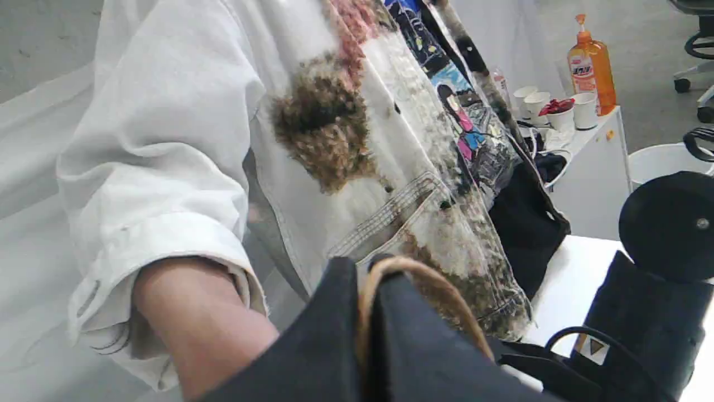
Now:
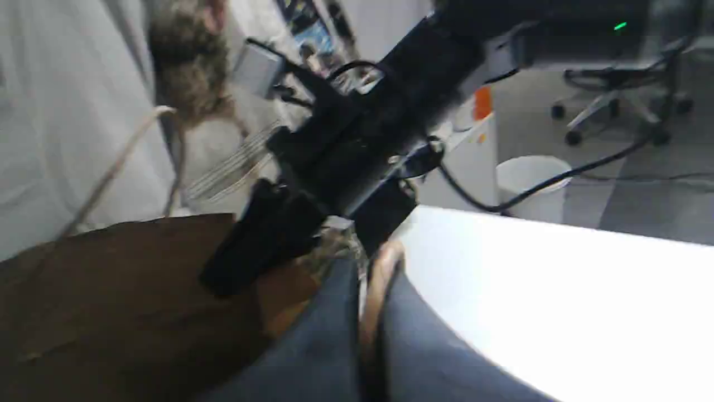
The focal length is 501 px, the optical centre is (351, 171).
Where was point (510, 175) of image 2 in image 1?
[641, 168]
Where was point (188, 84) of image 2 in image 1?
[329, 146]
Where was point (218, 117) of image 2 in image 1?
[360, 175]
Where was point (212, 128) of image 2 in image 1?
[355, 187]
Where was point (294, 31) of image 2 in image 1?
[430, 74]
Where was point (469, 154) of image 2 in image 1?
[598, 153]
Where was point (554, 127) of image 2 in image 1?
[680, 102]
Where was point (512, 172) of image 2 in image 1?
[643, 164]
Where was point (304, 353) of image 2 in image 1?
on the gripper
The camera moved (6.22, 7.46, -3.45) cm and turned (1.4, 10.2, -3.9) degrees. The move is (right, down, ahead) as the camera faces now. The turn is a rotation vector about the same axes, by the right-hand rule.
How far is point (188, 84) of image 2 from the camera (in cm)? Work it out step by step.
Same point in image 1: (329, 146)
Lens distortion: small
Without the rotation = (329, 146) rotated by (-1.4, -10.2, 3.9) degrees = (239, 153)
Shift in y = 153 − 84 = 69 px
Pixels from centre = 153 − 171 = -18 px
Depth = (focal length × move down − pixels from centre × move ahead) / shift = (501 × 7.46 − (-18) × (-3.45)) / 69 = (3737.46 − 62.1) / 69 = 3675.36 / 69 = 53.3 cm
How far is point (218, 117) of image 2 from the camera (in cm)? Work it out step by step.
Same point in image 1: (360, 175)
Lens distortion: small
Without the rotation = (360, 175) rotated by (-1.4, -10.2, 3.9) degrees = (269, 185)
Shift in y = 185 − 117 = 68 px
Pixels from centre = 185 − 171 = 14 px
Depth = (focal length × move down − pixels from centre × move ahead) / shift = (501 × 7.46 − 14 × (-3.45)) / 68 = (3737.46 − (-48.3)) / 68 = 3785.76 / 68 = 55.7 cm
